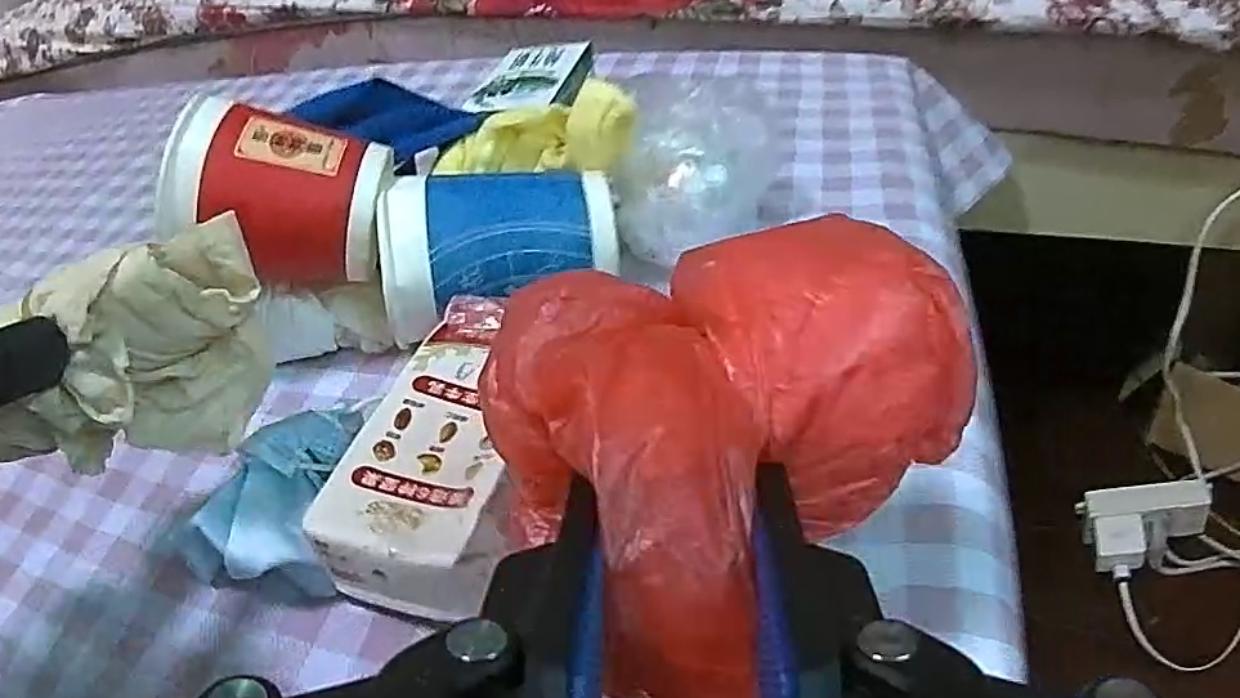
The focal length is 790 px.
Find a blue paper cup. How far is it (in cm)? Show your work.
Pixel: (452, 236)
Opposite edges: (380, 265), (615, 225)
Size in pixels = √((615 - 380)² + (265 - 225)²) = 238 px
Real size ≈ 8.5 cm
Depth = focal length · real size / size in pixels = 790 · 8.5 / 238 = 28.2 cm
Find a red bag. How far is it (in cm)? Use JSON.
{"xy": [817, 347], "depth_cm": 12.3}
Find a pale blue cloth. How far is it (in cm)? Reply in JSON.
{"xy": [245, 532], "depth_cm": 19.4}
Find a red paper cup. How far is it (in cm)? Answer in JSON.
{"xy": [301, 189], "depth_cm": 25.4}
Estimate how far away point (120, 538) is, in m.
0.22
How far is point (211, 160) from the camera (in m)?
0.24
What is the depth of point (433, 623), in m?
0.20
